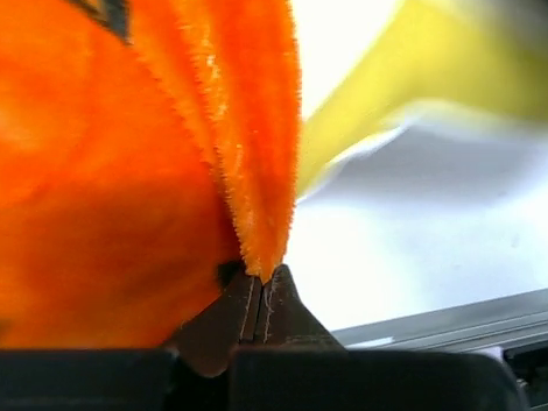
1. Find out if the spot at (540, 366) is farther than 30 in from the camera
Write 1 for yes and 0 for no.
0
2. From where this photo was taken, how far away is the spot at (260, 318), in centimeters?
Depth: 9.6 cm.
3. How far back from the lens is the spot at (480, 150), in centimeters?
Depth: 41.7 cm.
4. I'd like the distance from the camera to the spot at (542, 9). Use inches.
About 5.5 in.
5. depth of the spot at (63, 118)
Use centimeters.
Roughly 19.4 cm from the viewpoint.
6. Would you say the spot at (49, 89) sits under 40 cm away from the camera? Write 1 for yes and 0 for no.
1
